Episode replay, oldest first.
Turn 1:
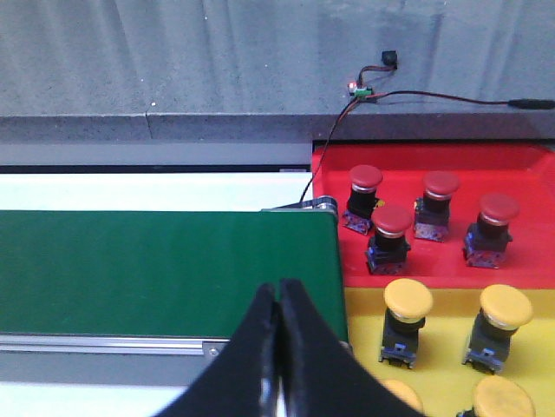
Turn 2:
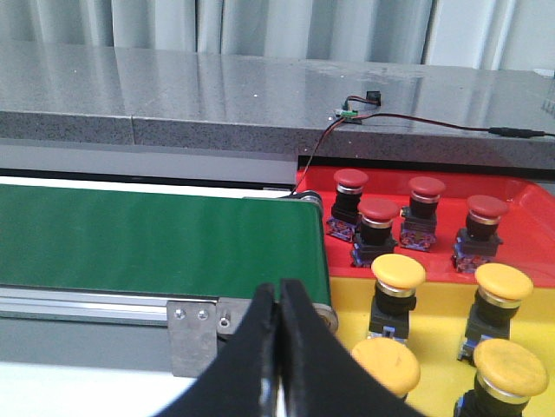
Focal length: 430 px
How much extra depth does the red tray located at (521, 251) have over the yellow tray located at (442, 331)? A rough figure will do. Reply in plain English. The red tray located at (521, 251) is 12 cm farther back.
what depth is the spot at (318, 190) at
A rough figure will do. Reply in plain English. The depth is 60 cm.
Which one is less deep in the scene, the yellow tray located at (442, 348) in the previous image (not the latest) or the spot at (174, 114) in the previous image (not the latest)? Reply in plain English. the yellow tray located at (442, 348) in the previous image (not the latest)
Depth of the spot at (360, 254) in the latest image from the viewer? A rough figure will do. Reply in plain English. 41 cm, roughly.
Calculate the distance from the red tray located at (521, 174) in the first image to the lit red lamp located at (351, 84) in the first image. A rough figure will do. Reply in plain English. Straight line: 26 cm.
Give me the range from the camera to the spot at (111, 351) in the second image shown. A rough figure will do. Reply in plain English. It's roughly 32 cm from the lens.
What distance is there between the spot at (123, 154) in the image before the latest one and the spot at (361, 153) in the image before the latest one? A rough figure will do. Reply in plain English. 34 cm or so.
